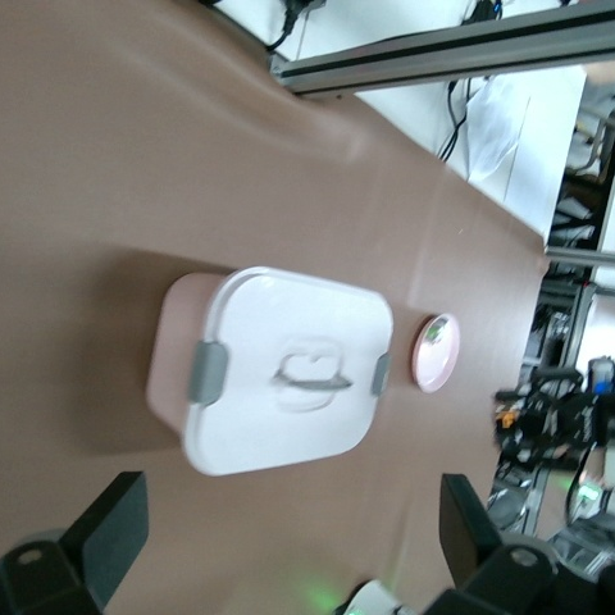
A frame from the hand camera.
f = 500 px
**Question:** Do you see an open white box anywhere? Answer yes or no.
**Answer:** no

